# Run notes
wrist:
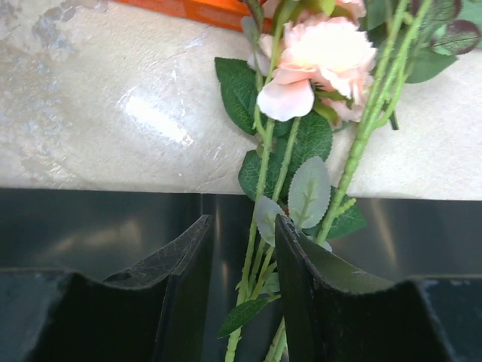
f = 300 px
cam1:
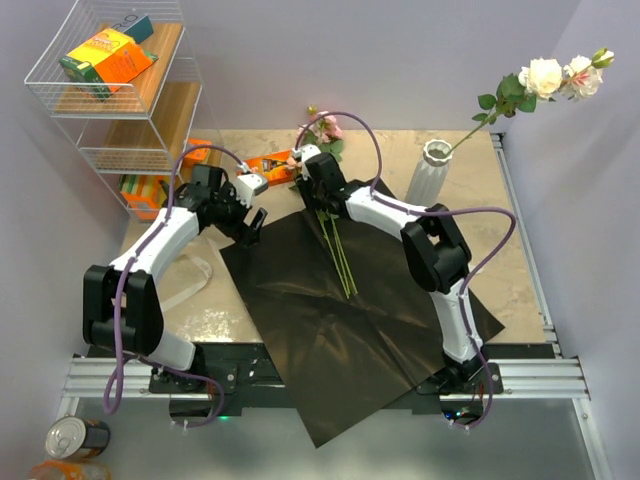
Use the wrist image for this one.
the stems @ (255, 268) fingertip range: 1.7 inches
